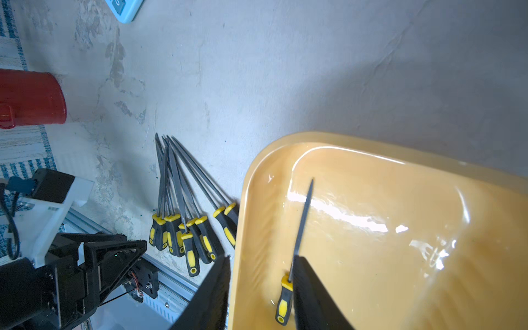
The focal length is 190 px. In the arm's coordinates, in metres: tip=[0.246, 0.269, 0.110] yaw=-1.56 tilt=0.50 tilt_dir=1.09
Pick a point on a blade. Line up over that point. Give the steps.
Blade: pixel (310, 189)
Where the gripper would land: (305, 198)
Error right in the picture ≈ 0.004 m
Error up in the picture ≈ 0.010 m
Picture right, in the arm's axes = (cos(yaw), sin(yaw)) = (cos(-1.56), sin(-1.56)) = (0.011, -1.000)
Picture up, in the arm's axes = (-sin(yaw), cos(yaw)) = (1.000, 0.011)
Move = error right × picture right + error up × picture up = 0.004 × (0.011, -1.000) + 0.010 × (1.000, 0.011) = (0.010, -0.004) m
New position = tip + move = (0.246, 0.269) + (0.010, -0.004) = (0.256, 0.265) m
Distance to move = √(0.010² + (-0.004)²) = 0.011 m
Lined up before moving (within 0.02 m)? 0.011 < 0.02, so yes
